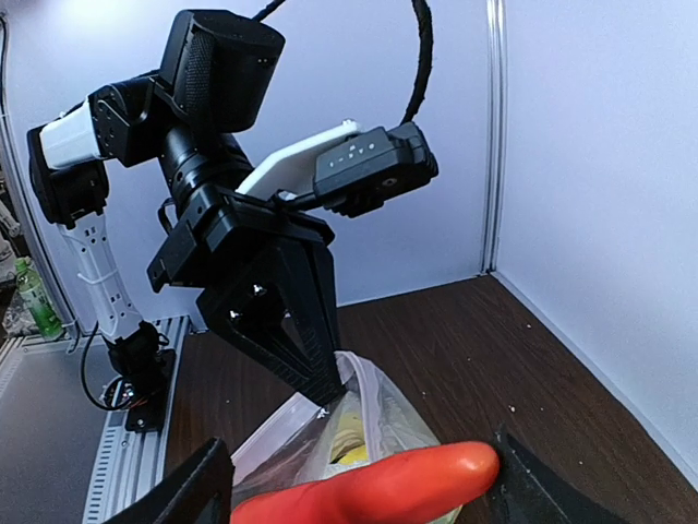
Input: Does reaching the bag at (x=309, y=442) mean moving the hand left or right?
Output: Left.
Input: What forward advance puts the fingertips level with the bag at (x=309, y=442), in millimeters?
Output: Roughly 60 mm ahead of the tips.
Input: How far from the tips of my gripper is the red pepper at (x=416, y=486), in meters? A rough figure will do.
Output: Distance is 0.02 m.
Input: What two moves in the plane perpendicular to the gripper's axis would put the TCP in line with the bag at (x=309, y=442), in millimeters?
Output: It's 25 mm left and 70 mm down in the gripper's frame.
